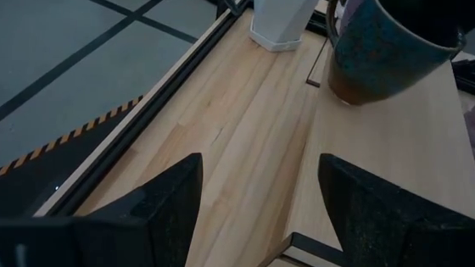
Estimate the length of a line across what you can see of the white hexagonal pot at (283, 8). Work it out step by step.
Physical size ≈ 11.8 cm
Edge pixels: (255, 4), (310, 16)
Size in pixels = √((310 - 255)² + (16 - 4)²) = 56 px
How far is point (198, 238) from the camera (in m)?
0.36
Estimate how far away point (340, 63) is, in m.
0.30
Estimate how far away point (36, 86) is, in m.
1.45
